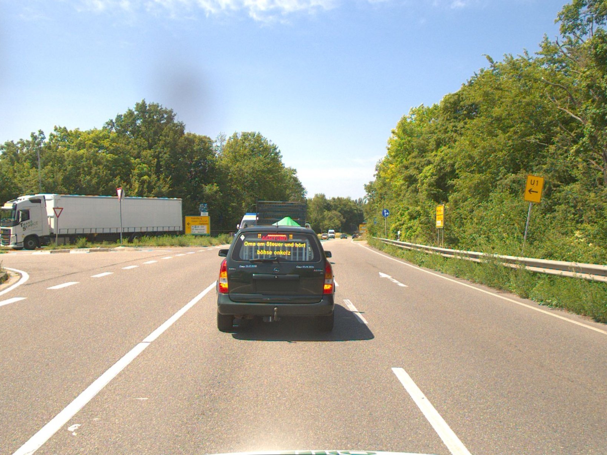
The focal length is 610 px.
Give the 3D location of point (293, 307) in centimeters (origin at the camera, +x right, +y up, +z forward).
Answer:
(-13, -98, 785)

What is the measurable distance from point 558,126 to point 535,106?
1741 mm

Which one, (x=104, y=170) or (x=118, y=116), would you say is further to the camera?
(x=118, y=116)

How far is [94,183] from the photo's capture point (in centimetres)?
5642

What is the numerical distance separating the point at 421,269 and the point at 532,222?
4346mm

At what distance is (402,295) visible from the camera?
43.8 ft

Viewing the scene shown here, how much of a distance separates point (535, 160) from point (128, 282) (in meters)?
16.4

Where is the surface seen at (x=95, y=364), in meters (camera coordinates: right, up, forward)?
(-2.20, -1.38, 6.47)

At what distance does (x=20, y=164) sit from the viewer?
185 ft

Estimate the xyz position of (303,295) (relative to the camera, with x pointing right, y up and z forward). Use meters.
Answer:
(0.00, -0.84, 7.96)

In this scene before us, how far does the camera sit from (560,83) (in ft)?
72.0

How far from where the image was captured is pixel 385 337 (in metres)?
8.31

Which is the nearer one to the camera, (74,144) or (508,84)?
(508,84)

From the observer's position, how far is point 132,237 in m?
52.4

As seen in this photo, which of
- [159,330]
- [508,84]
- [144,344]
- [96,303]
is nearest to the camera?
[144,344]

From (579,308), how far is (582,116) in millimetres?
4705

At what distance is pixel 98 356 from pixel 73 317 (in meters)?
3.13

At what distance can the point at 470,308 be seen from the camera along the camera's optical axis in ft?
37.3

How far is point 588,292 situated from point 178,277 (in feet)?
34.0

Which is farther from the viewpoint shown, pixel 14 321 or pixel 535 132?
pixel 535 132

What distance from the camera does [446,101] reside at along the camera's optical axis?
38084mm

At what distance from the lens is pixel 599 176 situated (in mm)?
23748

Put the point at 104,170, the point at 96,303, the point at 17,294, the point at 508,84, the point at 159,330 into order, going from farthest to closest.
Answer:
the point at 104,170, the point at 508,84, the point at 17,294, the point at 96,303, the point at 159,330
